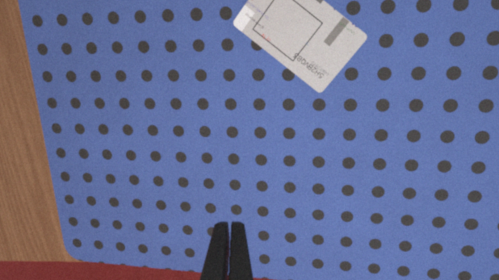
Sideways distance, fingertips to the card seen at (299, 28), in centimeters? Looks like 4.2cm to the right.
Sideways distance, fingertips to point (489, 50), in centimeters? Looks like 17.0cm to the right.
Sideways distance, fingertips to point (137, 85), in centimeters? Looks like 8.9cm to the left.
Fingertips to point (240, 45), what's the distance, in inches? 8.0in from the fingertips.
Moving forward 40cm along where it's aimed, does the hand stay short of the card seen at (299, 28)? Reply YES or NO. NO
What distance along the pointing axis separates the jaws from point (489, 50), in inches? 6.6in in the pointing direction.
